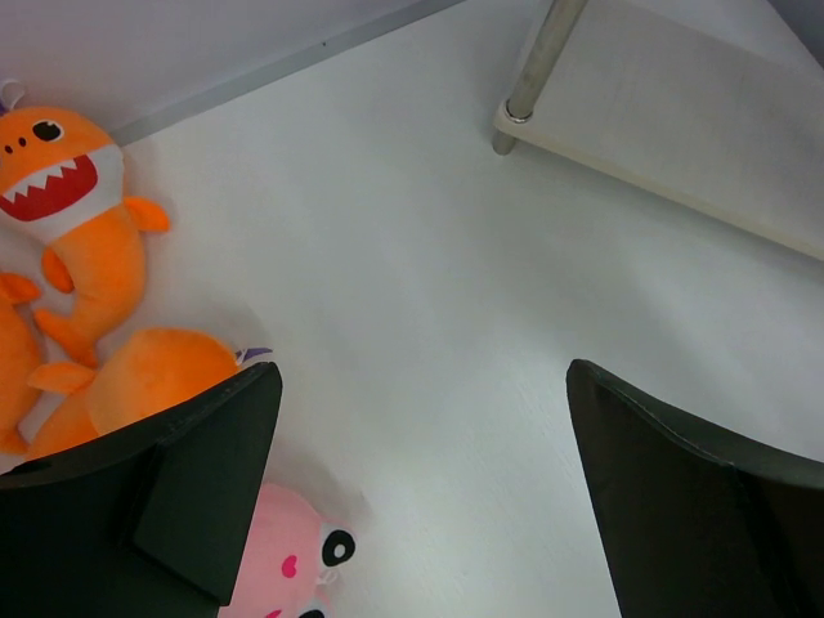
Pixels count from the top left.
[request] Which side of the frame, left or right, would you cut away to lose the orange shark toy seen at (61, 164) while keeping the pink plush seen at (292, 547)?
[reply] left
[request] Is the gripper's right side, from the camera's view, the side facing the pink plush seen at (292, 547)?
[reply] no
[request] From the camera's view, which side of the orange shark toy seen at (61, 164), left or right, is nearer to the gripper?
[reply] right
